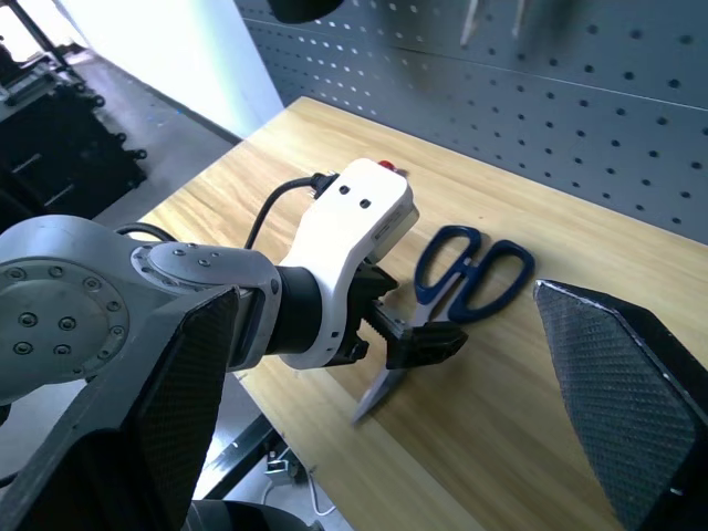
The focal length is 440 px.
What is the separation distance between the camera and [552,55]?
28.3 centimetres

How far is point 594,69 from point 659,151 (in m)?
0.07

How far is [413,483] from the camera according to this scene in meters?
0.25

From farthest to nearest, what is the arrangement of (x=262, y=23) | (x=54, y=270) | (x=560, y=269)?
(x=262, y=23) → (x=560, y=269) → (x=54, y=270)

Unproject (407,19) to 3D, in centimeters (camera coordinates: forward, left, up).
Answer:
(36.0, -5.0, 20.0)

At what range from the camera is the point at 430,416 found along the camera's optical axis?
274mm

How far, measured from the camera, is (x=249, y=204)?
0.49 meters

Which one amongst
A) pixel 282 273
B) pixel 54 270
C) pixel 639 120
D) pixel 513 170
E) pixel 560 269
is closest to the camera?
pixel 54 270

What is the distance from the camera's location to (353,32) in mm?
427

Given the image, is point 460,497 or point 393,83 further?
point 393,83

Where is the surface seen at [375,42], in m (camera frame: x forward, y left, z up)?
(0.411, -0.027, 0.207)

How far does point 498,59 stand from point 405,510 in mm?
308

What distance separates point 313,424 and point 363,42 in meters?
0.35

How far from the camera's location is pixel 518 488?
235mm

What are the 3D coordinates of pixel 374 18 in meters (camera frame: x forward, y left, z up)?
(0.388, -0.025, 0.217)

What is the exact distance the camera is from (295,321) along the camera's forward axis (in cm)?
22.5

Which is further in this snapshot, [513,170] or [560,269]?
[513,170]

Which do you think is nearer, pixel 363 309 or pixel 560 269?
pixel 363 309

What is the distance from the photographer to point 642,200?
306 millimetres

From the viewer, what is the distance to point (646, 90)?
0.829ft

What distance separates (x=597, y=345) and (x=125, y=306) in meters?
0.16

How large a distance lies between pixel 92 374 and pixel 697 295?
0.34 m

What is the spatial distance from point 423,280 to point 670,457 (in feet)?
0.93
